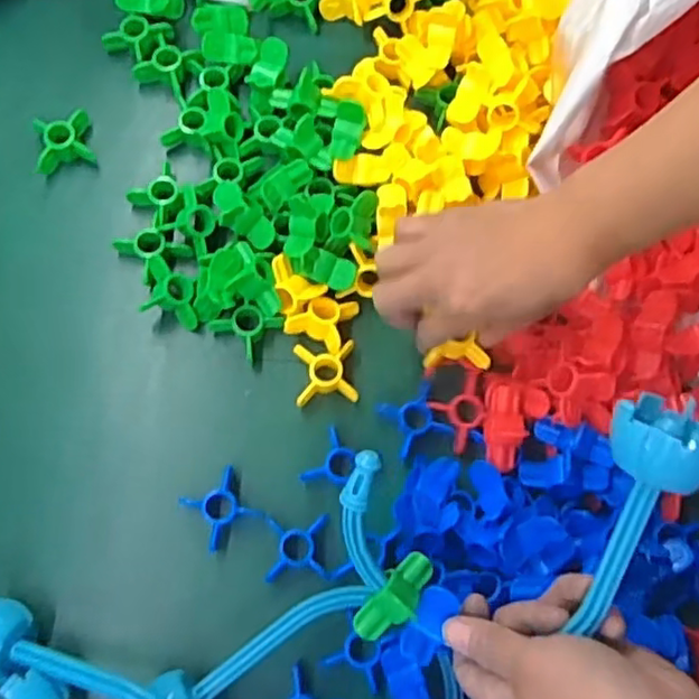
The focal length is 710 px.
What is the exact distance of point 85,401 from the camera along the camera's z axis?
497 millimetres

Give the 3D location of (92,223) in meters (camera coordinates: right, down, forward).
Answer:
(-0.193, -0.094, 0.534)

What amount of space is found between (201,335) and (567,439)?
0.853 feet

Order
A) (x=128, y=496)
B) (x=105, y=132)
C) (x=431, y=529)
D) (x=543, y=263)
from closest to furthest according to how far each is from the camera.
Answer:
(x=543, y=263) < (x=431, y=529) < (x=128, y=496) < (x=105, y=132)

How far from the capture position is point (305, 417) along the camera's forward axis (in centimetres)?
49.8

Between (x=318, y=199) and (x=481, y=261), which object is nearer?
(x=481, y=261)

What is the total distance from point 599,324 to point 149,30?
401 millimetres

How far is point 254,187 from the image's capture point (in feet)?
1.717

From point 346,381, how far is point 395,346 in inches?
1.91

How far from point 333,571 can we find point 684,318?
29.0cm

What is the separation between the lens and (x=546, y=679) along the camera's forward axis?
32.6cm

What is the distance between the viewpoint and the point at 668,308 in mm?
463

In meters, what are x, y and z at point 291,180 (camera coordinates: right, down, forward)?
(-0.042, -0.122, 0.514)

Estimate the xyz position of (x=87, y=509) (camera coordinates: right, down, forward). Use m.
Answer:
(-0.178, 0.108, 0.484)

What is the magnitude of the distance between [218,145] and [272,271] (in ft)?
0.374

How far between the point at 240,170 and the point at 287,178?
0.124 feet

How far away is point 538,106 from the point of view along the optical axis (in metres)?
0.527

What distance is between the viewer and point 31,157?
0.542 metres

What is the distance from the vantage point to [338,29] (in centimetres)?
58.4

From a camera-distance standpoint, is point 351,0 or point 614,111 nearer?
point 614,111

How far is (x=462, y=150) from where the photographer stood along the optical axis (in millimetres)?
503

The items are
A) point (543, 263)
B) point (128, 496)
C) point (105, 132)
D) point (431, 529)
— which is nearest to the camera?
point (543, 263)

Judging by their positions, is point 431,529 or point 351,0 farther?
point 351,0
